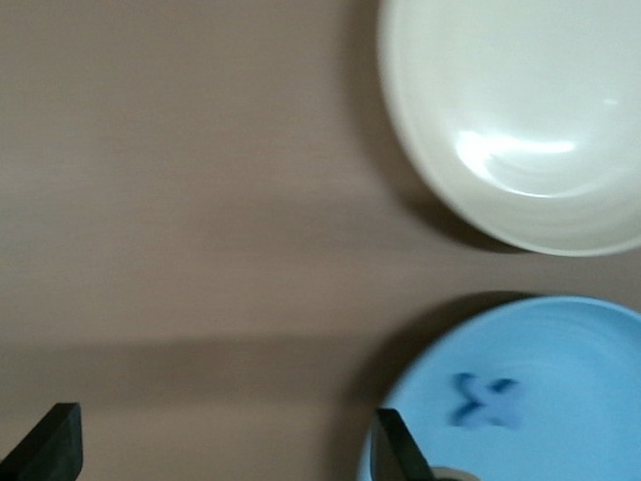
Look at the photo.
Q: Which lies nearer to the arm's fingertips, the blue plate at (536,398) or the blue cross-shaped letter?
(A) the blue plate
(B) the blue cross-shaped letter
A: B
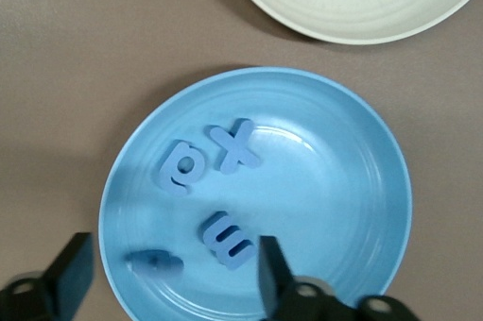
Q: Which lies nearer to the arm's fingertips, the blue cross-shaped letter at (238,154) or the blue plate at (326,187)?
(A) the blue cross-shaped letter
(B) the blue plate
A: A
